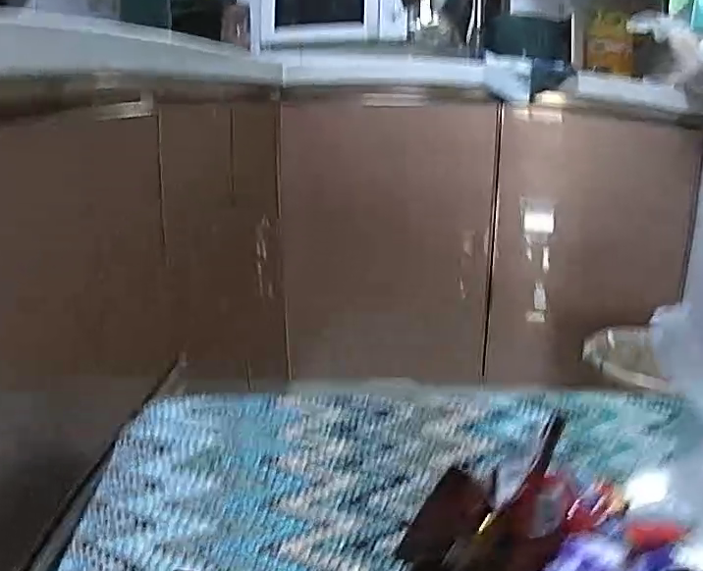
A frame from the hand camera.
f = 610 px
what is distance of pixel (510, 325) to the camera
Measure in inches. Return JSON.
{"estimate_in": 52}
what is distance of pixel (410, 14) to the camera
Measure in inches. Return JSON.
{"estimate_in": 60}
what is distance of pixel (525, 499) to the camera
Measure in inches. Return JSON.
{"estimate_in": 11}
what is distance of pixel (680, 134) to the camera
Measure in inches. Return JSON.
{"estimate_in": 45}
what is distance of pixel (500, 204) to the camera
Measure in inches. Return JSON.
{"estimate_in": 49}
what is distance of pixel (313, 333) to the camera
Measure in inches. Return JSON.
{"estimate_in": 54}
